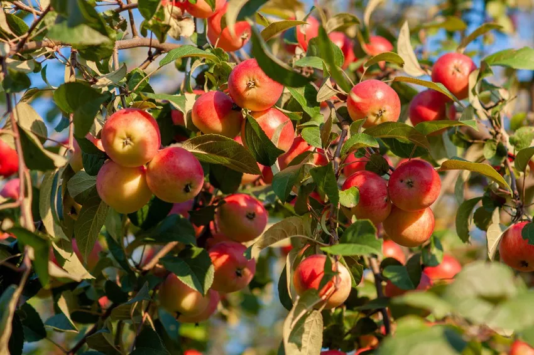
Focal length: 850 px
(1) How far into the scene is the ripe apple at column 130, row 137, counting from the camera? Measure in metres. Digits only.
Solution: 0.730
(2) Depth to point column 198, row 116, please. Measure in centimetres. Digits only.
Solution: 81.9
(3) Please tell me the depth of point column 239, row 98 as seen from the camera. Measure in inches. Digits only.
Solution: 31.7
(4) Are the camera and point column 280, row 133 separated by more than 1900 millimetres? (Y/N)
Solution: N
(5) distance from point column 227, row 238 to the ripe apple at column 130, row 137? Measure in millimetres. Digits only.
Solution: 298
